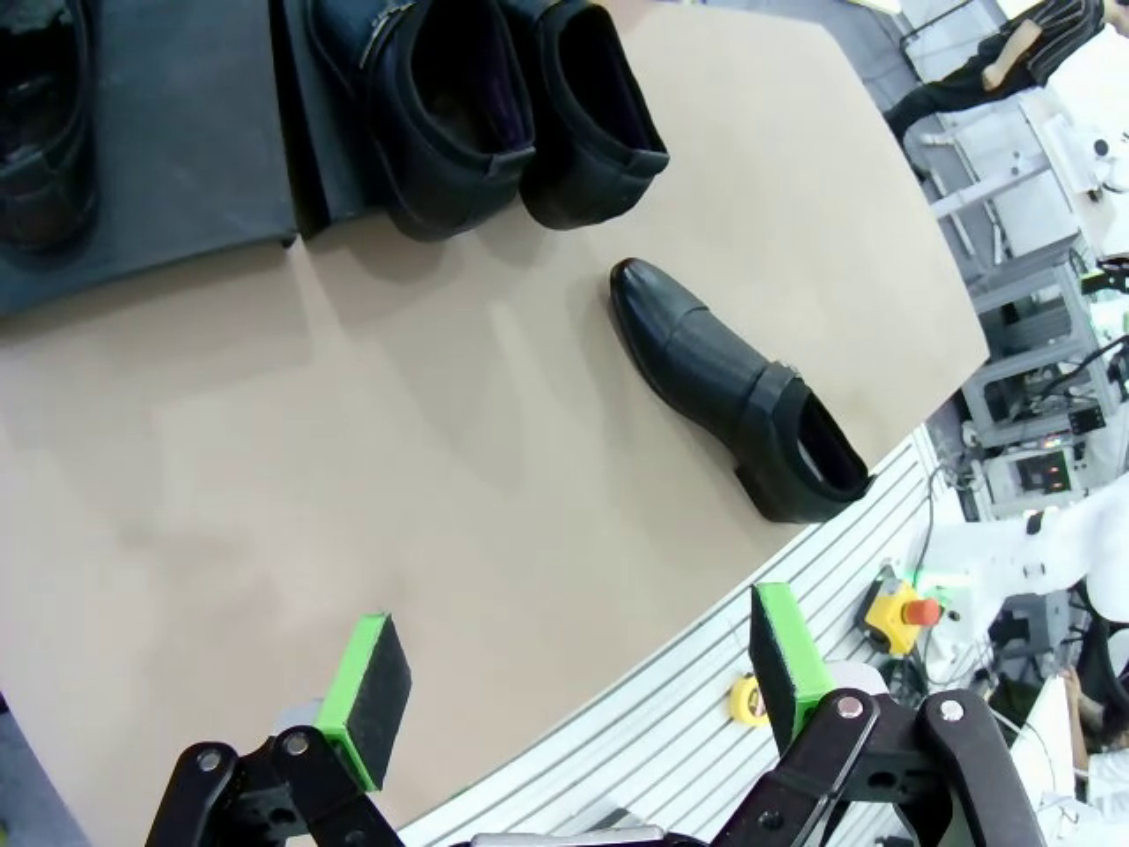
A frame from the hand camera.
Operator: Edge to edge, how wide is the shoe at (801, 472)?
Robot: 75 millimetres
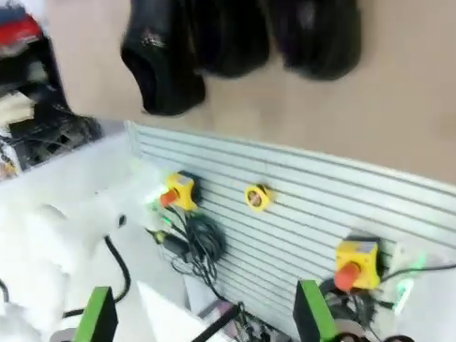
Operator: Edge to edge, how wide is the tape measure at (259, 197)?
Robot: 56 millimetres
